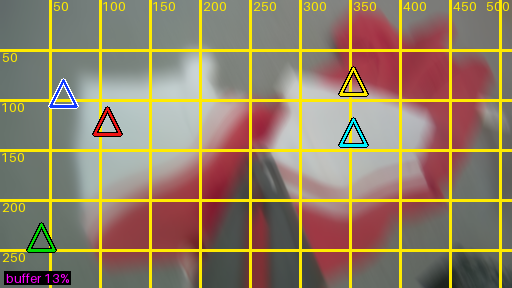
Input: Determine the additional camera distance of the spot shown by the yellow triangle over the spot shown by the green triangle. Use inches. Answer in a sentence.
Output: Taking the spot shown by the green triangle as the reference, the spot shown by the yellow triangle is farther away by 3 inches.
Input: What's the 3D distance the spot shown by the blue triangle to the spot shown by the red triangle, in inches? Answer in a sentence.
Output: The distance of the spot shown by the blue triangle from the spot shown by the red triangle is about 2 inches.
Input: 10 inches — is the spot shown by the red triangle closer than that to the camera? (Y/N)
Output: Y
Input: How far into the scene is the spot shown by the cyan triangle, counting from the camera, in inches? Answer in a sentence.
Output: From the lens, the spot shown by the cyan triangle is about 7 inches away.
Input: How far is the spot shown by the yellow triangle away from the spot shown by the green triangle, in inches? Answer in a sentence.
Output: The segment joining the spot shown by the yellow triangle and the spot shown by the green triangle has a length of 11 inches.
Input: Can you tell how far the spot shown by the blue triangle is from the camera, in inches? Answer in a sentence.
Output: In this image, the depth of the spot shown by the blue triangle is roughly 6 inches.
